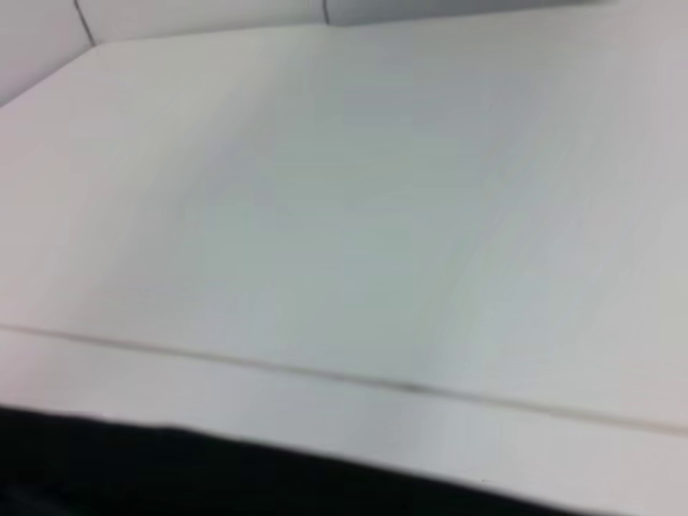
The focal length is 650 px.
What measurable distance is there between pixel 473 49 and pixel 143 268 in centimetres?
43.1

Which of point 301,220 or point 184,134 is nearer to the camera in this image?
point 301,220

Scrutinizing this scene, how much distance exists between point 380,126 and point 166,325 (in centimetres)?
28.7

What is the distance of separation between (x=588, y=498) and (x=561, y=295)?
0.134 metres

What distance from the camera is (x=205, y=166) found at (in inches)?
24.65

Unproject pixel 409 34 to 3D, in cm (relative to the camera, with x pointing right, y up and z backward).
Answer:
(7.1, 27.3, -79.6)

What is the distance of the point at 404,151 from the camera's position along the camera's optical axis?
568 millimetres

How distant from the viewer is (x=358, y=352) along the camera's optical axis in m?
0.386

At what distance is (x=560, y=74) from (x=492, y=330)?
0.346m

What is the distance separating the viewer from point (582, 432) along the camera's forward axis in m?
0.313

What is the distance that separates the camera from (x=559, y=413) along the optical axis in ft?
1.064

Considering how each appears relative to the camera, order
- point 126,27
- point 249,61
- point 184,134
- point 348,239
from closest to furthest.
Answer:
point 348,239
point 184,134
point 249,61
point 126,27

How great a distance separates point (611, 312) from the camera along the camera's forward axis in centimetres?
37.1

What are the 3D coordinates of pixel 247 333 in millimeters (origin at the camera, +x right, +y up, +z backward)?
(-66, -48, -419)

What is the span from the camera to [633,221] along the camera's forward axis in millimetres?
429

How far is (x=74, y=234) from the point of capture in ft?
1.873

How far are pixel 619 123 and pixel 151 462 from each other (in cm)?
43.0

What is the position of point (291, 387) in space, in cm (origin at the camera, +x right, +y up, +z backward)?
(-3.4, -7.4, -37.5)

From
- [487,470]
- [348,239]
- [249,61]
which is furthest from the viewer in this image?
[249,61]

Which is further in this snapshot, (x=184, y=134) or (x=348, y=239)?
(x=184, y=134)

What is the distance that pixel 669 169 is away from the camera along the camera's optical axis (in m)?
0.467

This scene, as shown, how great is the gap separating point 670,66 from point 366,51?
33.8 cm

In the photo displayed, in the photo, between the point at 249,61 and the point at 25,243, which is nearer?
the point at 25,243
